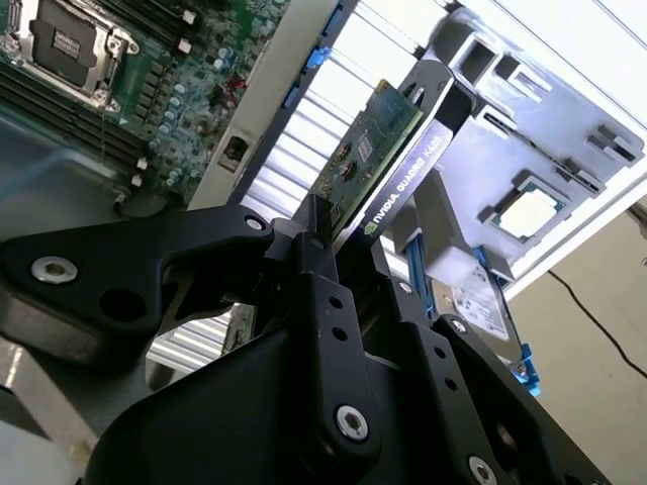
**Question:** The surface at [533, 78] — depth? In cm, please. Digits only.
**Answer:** 30.7

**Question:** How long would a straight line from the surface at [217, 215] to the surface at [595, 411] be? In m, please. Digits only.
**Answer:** 2.476

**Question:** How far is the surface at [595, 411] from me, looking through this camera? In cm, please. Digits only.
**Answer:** 196.7

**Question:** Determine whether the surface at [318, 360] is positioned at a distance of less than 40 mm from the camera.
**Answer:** nope

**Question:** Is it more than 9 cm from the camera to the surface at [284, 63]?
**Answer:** yep

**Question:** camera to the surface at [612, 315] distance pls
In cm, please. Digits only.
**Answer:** 159.8

